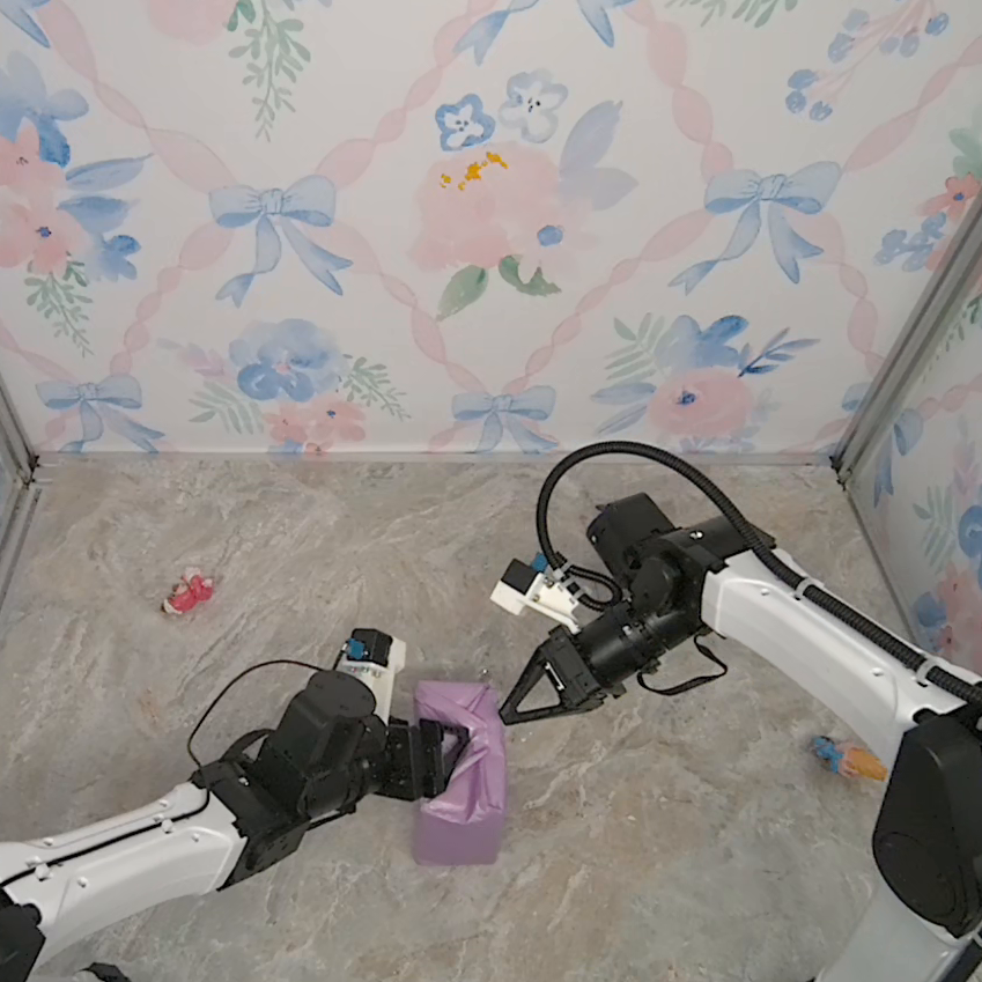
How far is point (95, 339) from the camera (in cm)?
113.4
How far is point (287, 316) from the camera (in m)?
1.114
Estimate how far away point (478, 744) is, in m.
0.822
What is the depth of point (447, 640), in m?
1.054
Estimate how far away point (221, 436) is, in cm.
125.4
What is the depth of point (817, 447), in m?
1.290
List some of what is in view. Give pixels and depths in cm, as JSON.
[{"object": "red pink toy figure", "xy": [190, 590], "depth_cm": 106.2}]
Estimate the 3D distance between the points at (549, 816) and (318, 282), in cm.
68.3
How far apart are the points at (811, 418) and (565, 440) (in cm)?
35.3
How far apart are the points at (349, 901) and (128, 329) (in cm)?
75.1
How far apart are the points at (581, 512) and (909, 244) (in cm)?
50.0
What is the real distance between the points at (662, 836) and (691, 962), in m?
0.122
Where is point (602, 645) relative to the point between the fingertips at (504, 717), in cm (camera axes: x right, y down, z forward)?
7.5, -7.2, -5.7
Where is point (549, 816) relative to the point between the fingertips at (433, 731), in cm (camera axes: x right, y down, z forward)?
12.7, 10.3, 6.3
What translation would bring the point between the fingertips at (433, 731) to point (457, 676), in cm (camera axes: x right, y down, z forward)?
3.9, -2.9, 17.7
